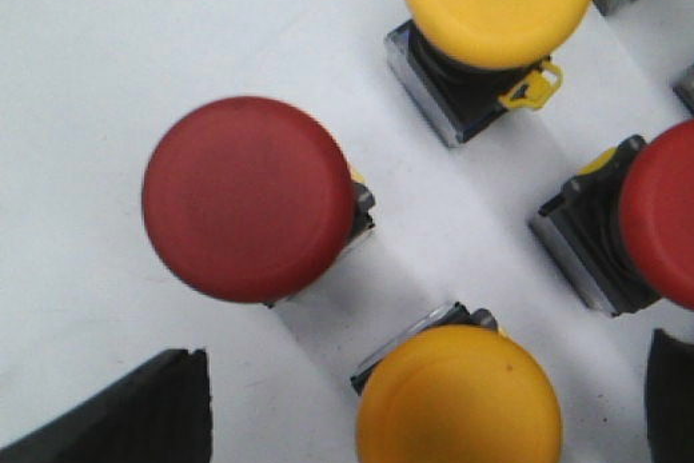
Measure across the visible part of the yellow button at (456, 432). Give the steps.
Physical size ≈ 3.7 cm
Opposite edges: (357, 432), (561, 432)
Size in the image = 561 − 357 = 204 px
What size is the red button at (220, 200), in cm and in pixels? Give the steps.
Physical size ≈ 3.7 cm
Opposite edges: (143, 200), (354, 200)
Size in the image = 354 − 143 = 211 px
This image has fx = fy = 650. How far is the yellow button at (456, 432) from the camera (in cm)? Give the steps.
Depth = focal length × physical size ÷ size in the image = 650 × 3.7 ÷ 204 = 11.8 cm
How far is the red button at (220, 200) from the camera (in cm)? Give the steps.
Depth = focal length × physical size ÷ size in the image = 650 × 3.7 ÷ 211 = 11.4 cm
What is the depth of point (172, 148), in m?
0.119
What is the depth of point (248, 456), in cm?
18.7
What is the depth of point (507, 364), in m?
0.120
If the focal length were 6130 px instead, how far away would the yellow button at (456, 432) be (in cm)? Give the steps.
Depth = focal length × physical size ÷ size in the image = 6130 × 3.7 ÷ 204 = 111.2 cm
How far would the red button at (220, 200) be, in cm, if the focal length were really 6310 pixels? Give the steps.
Depth = focal length × physical size ÷ size in the image = 6310 × 3.7 ÷ 211 = 110.6 cm
